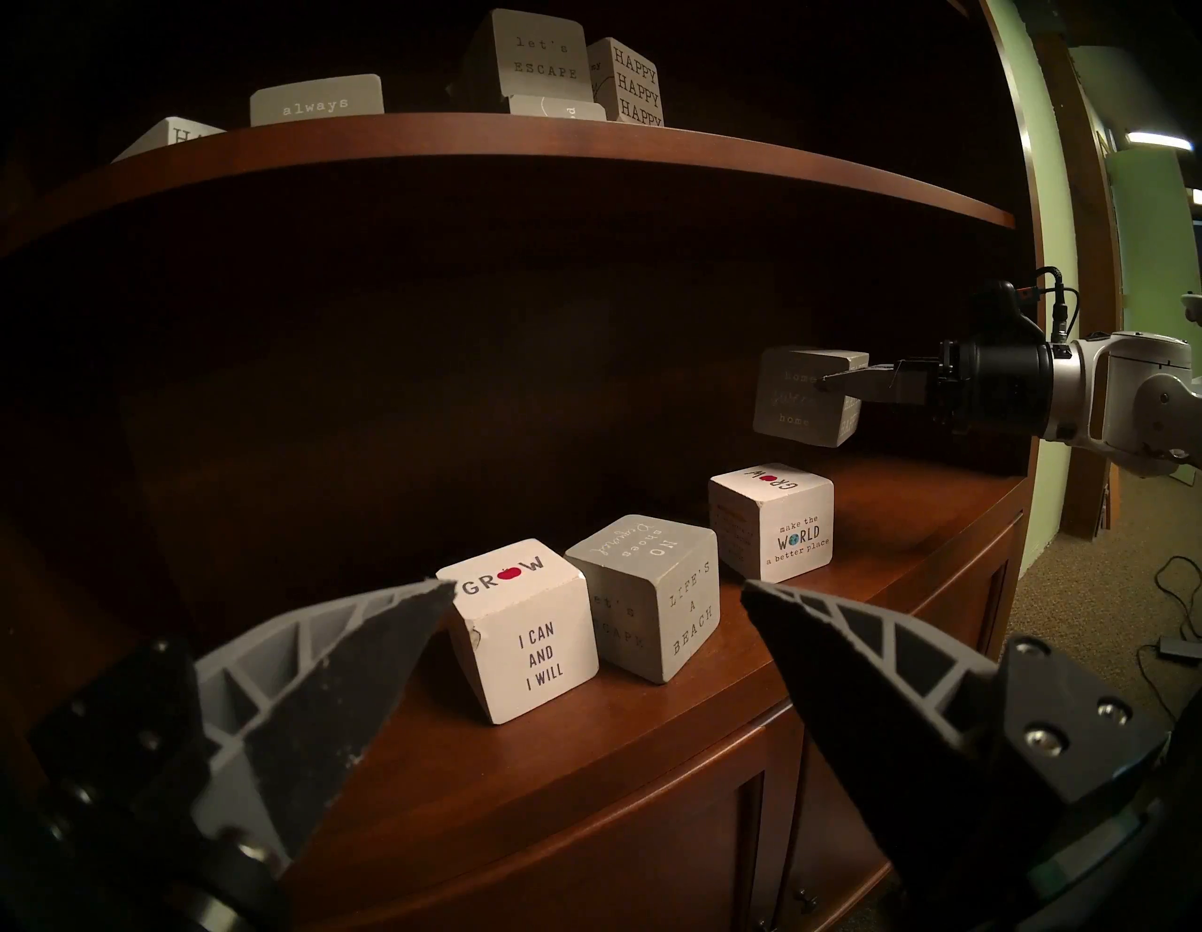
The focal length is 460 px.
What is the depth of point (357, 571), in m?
0.432
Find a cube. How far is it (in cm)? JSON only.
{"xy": [649, 570], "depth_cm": 26.8}
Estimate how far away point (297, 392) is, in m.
0.380
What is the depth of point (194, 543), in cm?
35.8
